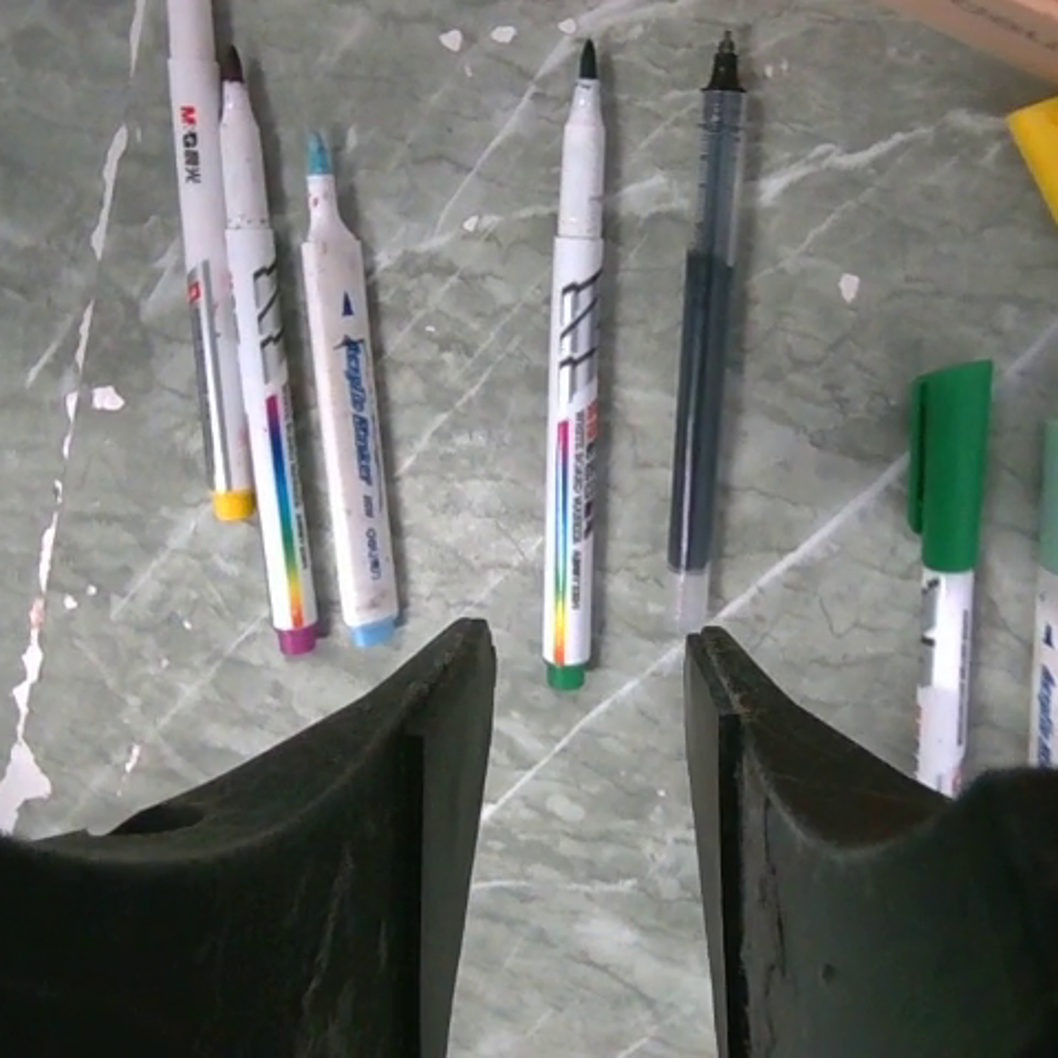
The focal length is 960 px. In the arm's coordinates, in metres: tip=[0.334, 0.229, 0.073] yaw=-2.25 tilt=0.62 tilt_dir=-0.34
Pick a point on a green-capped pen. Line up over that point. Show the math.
Green-capped pen: at (948, 391)
Going straight down, the gripper lands at: (664, 535)
Gap right in the image ≈ 0.055 m
Gap up in the image ≈ 0.033 m
Image right, in the arm's axes = (cos(yaw), sin(yaw)) = (cos(-2.25), sin(-2.25)) = (-0.628, -0.778)
Image up, in the arm's axes = (-sin(yaw), cos(yaw)) = (0.778, -0.628)
Move = gap right × image right + gap up × image up = 0.055 × (-0.628, -0.778) + 0.033 × (0.778, -0.628) = (-0.009, -0.064) m
Goal = tip + move = (0.334, 0.229) + (-0.009, -0.064) = (0.325, 0.165) m
Distance to move = √((-0.009)² + (-0.064)²) = 0.065 m
Lined up before moving (within 0.02 m)? 0.065 ≥ 0.02, so no
